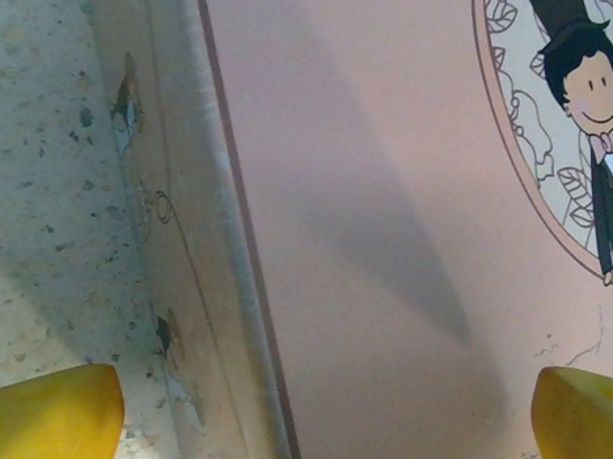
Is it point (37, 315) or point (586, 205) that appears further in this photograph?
point (37, 315)

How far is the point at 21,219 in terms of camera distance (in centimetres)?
13.7

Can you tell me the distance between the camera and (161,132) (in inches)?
3.92

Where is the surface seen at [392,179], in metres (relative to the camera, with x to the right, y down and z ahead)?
(0.015, -0.009, 0.089)

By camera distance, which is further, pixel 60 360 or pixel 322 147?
pixel 60 360

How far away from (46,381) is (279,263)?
0.04 meters

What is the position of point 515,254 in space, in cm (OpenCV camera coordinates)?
(4.2, 0.5, 10.2)

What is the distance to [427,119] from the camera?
9.4 cm

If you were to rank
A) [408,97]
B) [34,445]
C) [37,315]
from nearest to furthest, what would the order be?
[34,445]
[408,97]
[37,315]

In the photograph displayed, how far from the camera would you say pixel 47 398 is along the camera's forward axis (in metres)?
0.08

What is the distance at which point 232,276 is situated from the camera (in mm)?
77

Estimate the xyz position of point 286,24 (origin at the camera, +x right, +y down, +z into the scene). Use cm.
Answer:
(-0.3, -3.4, 8.2)

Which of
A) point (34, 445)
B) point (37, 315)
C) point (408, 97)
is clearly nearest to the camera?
point (34, 445)

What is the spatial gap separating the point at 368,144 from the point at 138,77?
0.06 metres

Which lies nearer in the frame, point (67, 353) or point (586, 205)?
point (586, 205)

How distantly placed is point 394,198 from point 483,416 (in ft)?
0.14

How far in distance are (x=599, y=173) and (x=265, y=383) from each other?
0.309ft

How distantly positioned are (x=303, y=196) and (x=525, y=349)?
0.06 metres

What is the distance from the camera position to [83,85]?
147mm

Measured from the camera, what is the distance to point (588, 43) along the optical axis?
0.12 m

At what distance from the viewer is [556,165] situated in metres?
0.11

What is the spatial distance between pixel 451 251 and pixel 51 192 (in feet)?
0.36

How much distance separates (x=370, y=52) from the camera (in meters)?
0.09
